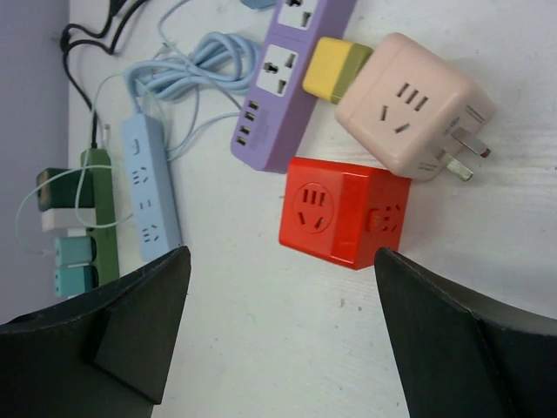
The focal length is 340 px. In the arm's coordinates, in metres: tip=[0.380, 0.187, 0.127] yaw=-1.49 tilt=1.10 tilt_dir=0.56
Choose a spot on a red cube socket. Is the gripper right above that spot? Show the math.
Red cube socket: at (344, 212)
Spot straight below the gripper: (350, 249)
Error right in the image ≈ -0.003 m
Error up in the image ≈ 0.021 m
Image right, in the arm's axes = (cos(yaw), sin(yaw)) = (cos(-1.49), sin(-1.49)) = (0.081, -0.997)
Image up, in the arm's axes = (-sin(yaw), cos(yaw)) = (0.997, 0.081)
Move = error right * image right + error up * image up = -0.003 * (0.081, -0.997) + 0.021 * (0.997, 0.081) = (0.021, 0.005) m
Target = tip + move = (0.380, 0.187) + (0.021, 0.005) = (0.401, 0.192) m
Distance to move = sqrt(0.021^2 + 0.005^2) = 0.022 m
Lined up (within 0.02 m)? 0.022 >= 0.02, so no
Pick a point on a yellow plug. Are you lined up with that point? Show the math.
Yellow plug: at (335, 70)
Spot straight below the gripper: (350, 249)
Error right in the image ≈ -0.026 m
Error up in the image ≈ 0.118 m
Image right, in the arm's axes = (cos(yaw), sin(yaw)) = (cos(-1.49), sin(-1.49)) = (0.081, -0.997)
Image up, in the arm's axes = (-sin(yaw), cos(yaw)) = (0.997, 0.081)
Move = error right * image right + error up * image up = -0.026 * (0.081, -0.997) + 0.118 * (0.997, 0.081) = (0.116, 0.035) m
Target = tip + move = (0.380, 0.187) + (0.116, 0.035) = (0.496, 0.222) m
Distance to move = sqrt(0.116^2 + 0.035^2) = 0.121 m
Lined up (within 0.02 m)? 0.121 >= 0.02, so no
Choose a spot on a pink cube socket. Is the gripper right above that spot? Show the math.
Pink cube socket: at (413, 104)
Spot straight below the gripper: (350, 249)
Error right in the image ≈ 0.038 m
Error up in the image ≈ 0.072 m
Image right, in the arm's axes = (cos(yaw), sin(yaw)) = (cos(-1.49), sin(-1.49)) = (0.081, -0.997)
Image up, in the arm's axes = (-sin(yaw), cos(yaw)) = (0.997, 0.081)
Move = error right * image right + error up * image up = 0.038 * (0.081, -0.997) + 0.072 * (0.997, 0.081) = (0.075, -0.032) m
Target = tip + move = (0.380, 0.187) + (0.075, -0.032) = (0.455, 0.155) m
Distance to move = sqrt(0.075^2 + (-0.032)^2) = 0.082 m
Lined up (within 0.02 m)? 0.082 >= 0.02, so no
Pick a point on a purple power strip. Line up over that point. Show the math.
Purple power strip: at (291, 83)
Spot straight below the gripper: (350, 249)
Error right in the image ≈ -0.062 m
Error up in the image ≈ 0.118 m
Image right, in the arm's axes = (cos(yaw), sin(yaw)) = (cos(-1.49), sin(-1.49)) = (0.081, -0.997)
Image up, in the arm's axes = (-sin(yaw), cos(yaw)) = (0.997, 0.081)
Move = error right * image right + error up * image up = -0.062 * (0.081, -0.997) + 0.118 * (0.997, 0.081) = (0.113, 0.071) m
Target = tip + move = (0.380, 0.187) + (0.113, 0.071) = (0.493, 0.258) m
Distance to move = sqrt(0.113^2 + 0.071^2) = 0.133 m
Lined up to begin with (within 0.02 m)? 0.133 >= 0.02, so no
